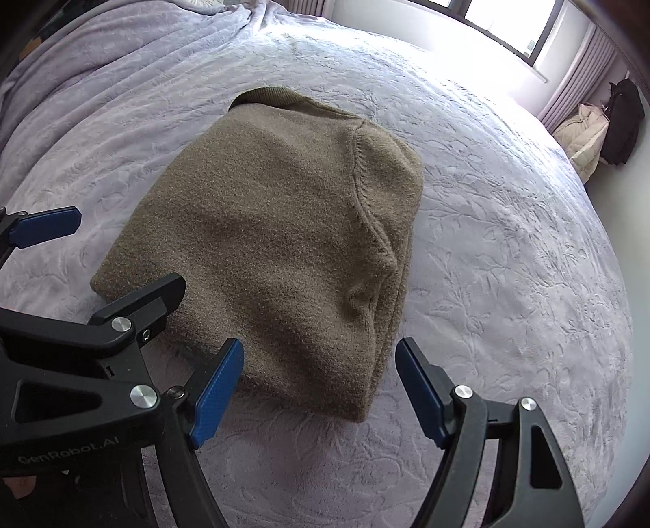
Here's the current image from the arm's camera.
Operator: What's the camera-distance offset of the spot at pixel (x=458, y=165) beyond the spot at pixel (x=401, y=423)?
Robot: 5.1 inches
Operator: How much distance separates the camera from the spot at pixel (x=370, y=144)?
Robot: 7.3 inches
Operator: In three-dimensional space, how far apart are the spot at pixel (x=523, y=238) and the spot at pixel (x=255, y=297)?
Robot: 12.2 inches
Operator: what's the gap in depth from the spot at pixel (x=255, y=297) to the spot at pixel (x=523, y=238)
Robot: 4.0 inches
